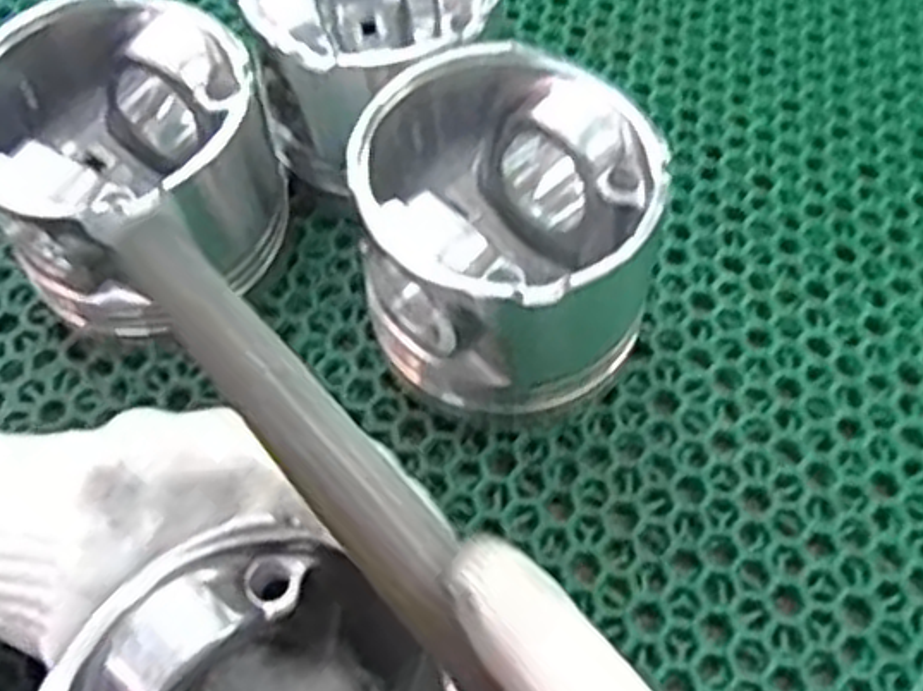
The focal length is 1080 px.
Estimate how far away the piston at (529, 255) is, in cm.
35.6
